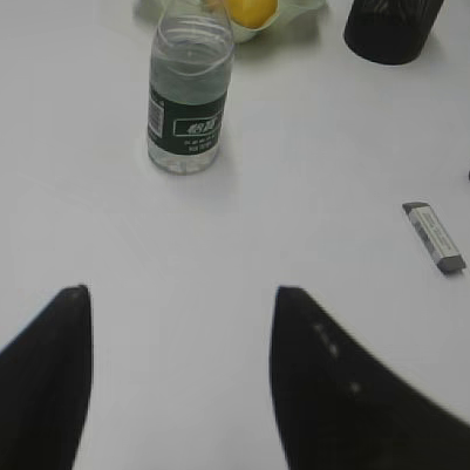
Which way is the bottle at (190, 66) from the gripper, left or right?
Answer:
Relative to the end effector, the bottle at (190, 66) falls on the right.
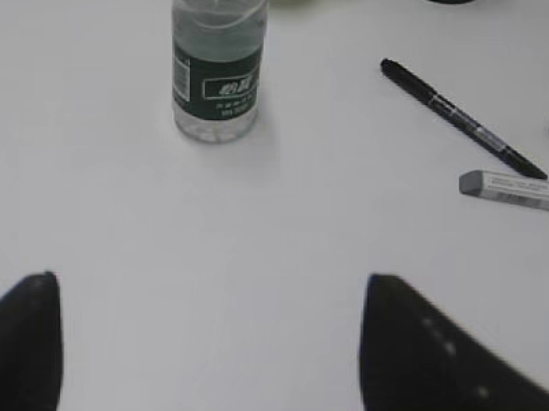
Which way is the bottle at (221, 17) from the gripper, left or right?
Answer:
Relative to the end effector, the bottle at (221, 17) falls on the right.
